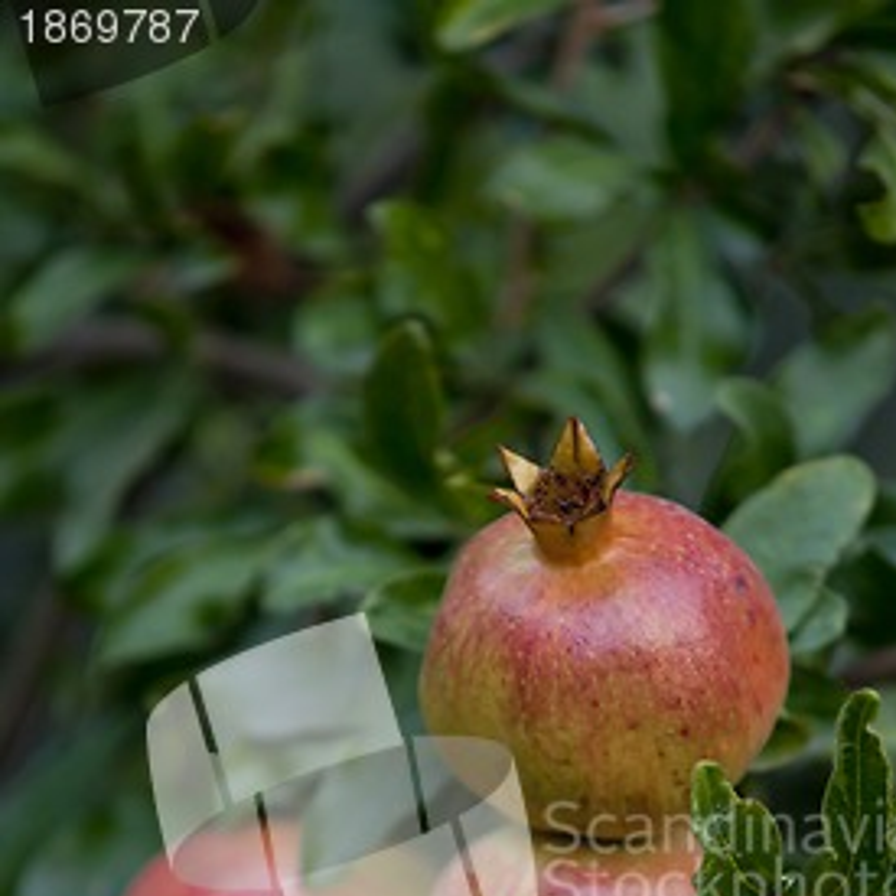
The estimated width of the ripe red pomegranate at (604,646) is 0.08 metres.
The pomegranate crown at (562,490) sits 0.68 metres from the camera.
